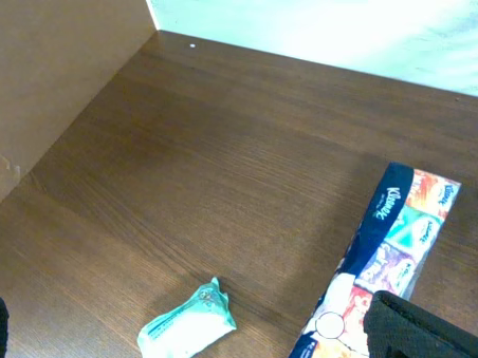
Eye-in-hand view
Question: If the gripper were to line up with the green packet, would it shift left or right?
Answer: Left

Question: Please estimate how far the green packet lies ahead of the gripper tips along its pointing axis. Report lengths in centimetres.
Answer: 19.7 cm

Question: What vertical jog, in the gripper frame, puts the fingertips in line with the green packet? Report lengths in centimetres.
Answer: Down: 22.6 cm

